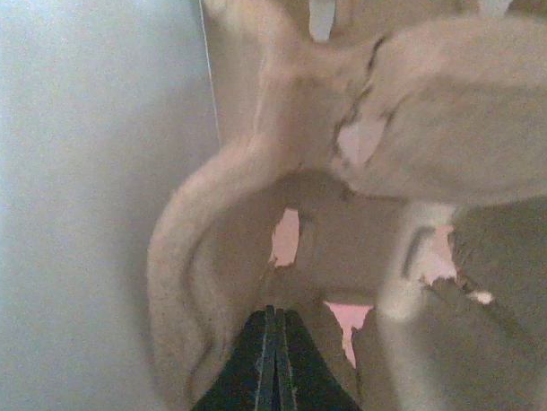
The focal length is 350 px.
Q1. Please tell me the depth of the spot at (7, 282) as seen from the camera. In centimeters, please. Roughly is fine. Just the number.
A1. 10

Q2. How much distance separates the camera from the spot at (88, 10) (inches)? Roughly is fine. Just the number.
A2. 4

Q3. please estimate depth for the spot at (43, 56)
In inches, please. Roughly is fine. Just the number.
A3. 4

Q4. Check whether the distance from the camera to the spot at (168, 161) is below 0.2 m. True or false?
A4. True.

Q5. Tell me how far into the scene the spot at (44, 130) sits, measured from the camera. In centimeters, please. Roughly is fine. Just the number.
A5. 10

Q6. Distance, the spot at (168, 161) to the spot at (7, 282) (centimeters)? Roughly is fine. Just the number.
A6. 6

